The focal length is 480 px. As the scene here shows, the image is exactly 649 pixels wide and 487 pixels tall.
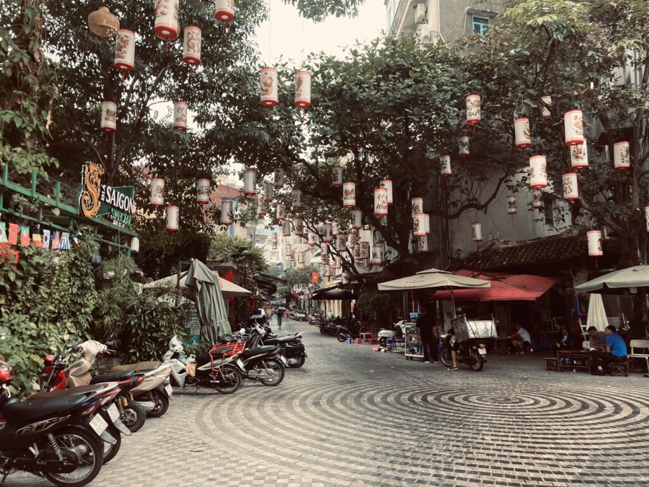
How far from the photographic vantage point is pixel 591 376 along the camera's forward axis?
11055mm

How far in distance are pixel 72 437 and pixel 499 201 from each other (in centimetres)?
1957

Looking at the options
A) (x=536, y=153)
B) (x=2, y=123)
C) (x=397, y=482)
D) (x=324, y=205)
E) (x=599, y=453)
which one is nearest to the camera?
(x=397, y=482)

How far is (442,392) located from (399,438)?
349 cm

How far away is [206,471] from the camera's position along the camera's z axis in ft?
15.5

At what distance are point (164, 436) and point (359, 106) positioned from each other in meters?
10.9

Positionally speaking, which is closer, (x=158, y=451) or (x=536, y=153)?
(x=158, y=451)

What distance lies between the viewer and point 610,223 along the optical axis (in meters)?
12.9

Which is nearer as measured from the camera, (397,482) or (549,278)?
(397,482)

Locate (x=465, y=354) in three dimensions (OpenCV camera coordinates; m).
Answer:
(3.61, 2.83, 12.32)

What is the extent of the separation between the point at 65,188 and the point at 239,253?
1391 centimetres

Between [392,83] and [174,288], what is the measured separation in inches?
328

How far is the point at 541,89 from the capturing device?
1287 centimetres

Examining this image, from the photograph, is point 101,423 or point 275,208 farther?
point 275,208

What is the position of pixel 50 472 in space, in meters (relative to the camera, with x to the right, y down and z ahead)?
(-2.39, 1.99, 4.20)

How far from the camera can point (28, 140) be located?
7.81 m

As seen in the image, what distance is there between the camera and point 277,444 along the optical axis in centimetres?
564

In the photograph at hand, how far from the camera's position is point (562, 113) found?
14.3 m

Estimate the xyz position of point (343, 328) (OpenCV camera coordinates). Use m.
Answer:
(0.94, 4.12, 23.30)

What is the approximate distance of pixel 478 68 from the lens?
14.2 metres

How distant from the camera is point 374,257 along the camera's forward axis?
20.7m

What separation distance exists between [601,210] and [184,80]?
39.1ft

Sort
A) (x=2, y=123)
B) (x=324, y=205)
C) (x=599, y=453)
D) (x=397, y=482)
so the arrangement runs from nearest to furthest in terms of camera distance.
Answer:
(x=397, y=482)
(x=599, y=453)
(x=2, y=123)
(x=324, y=205)
